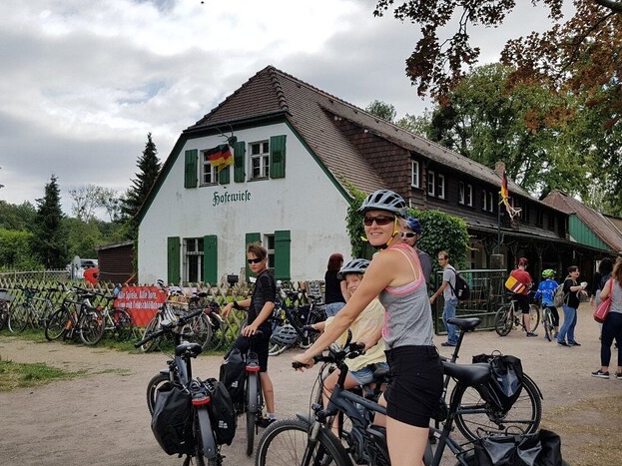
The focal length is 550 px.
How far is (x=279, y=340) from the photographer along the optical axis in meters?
3.74

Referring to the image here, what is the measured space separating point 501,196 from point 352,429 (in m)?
22.0

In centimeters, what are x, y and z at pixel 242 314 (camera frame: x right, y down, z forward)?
(-150, 179, 1196)

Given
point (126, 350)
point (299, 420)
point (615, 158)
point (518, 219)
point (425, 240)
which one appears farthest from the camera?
point (518, 219)

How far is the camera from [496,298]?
16.1 metres

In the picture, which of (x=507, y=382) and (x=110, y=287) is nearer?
(x=507, y=382)

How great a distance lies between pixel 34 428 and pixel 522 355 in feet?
28.3

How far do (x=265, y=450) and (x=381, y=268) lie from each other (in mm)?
1589

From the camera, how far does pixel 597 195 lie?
232 feet

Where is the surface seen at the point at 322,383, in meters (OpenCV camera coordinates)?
(0.08, 1.01, 3.68)

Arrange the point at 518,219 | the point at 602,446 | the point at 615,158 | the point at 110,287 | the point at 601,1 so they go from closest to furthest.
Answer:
1. the point at 602,446
2. the point at 601,1
3. the point at 110,287
4. the point at 615,158
5. the point at 518,219

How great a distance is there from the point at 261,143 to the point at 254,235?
11.2 ft

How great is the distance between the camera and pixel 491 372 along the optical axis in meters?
3.76

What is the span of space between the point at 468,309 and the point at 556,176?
106 ft

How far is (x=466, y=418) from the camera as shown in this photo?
186 inches

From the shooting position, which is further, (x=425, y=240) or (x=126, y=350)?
(x=425, y=240)

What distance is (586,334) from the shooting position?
14.3 m

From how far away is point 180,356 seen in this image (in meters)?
4.10

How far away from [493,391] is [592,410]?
3653 millimetres

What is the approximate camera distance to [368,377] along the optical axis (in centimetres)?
390

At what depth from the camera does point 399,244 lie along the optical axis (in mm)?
2874

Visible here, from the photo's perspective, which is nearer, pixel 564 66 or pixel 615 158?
pixel 564 66

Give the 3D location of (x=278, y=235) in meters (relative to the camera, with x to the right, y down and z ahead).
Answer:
(-1.15, 0.11, 19.16)
